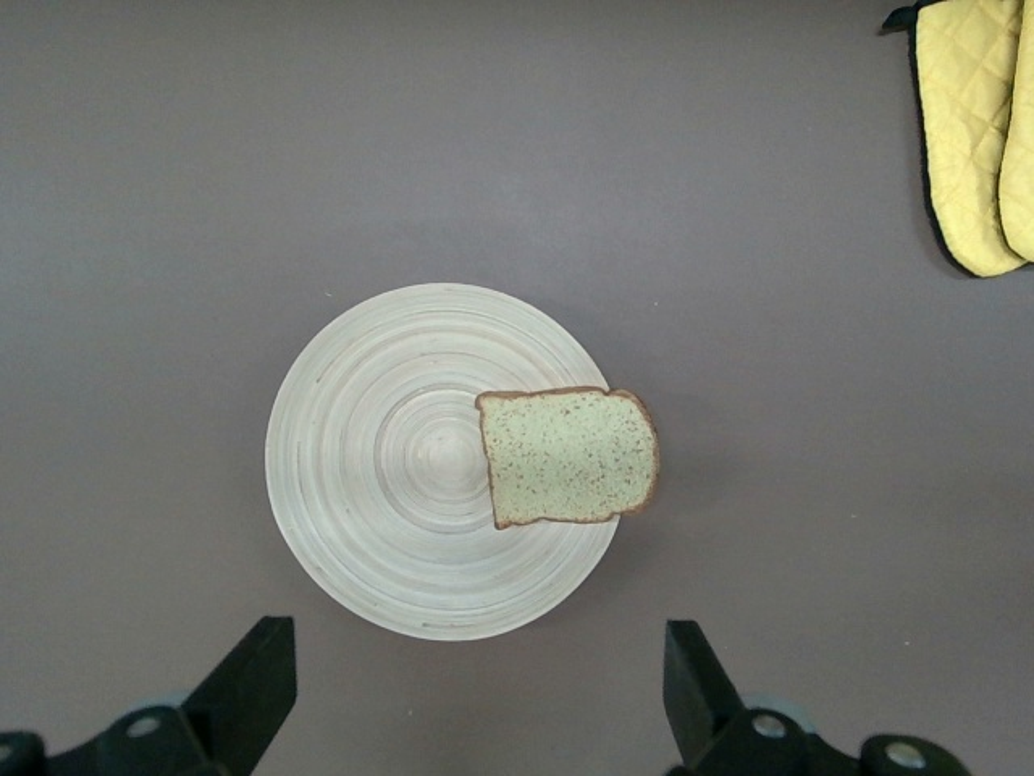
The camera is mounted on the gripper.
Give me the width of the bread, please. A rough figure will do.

0.14 m

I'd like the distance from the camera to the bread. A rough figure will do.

0.50 m

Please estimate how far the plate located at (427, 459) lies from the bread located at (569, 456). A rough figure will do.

0.13 m

